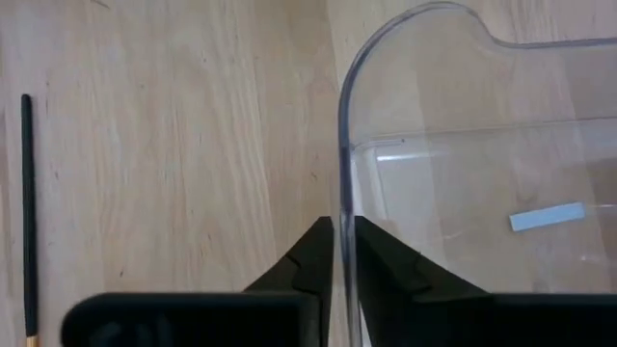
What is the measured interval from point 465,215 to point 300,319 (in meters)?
0.165

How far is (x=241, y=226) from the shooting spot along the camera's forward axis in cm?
17.6

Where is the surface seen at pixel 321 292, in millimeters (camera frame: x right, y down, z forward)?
(2, 22, 60)

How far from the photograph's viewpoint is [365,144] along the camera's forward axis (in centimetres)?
17.4

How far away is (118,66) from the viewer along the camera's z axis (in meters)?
0.181

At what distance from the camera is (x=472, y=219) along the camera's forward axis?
0.576 feet

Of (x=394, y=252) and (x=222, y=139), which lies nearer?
(x=394, y=252)

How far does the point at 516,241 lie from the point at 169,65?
224 millimetres

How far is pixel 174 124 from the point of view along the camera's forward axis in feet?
0.592

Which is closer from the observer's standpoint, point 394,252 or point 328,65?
point 394,252

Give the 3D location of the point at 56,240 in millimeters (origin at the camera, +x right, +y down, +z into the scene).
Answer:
(-139, 35, 170)

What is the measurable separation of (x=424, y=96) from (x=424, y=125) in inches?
0.66

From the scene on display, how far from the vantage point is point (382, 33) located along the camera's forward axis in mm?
184

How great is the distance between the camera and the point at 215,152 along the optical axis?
18.0 cm

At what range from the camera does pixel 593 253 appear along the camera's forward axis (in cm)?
18.2

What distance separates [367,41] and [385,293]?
0.156 m

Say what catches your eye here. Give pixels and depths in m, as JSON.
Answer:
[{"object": "tub", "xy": [463, 145], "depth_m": 0.178}]
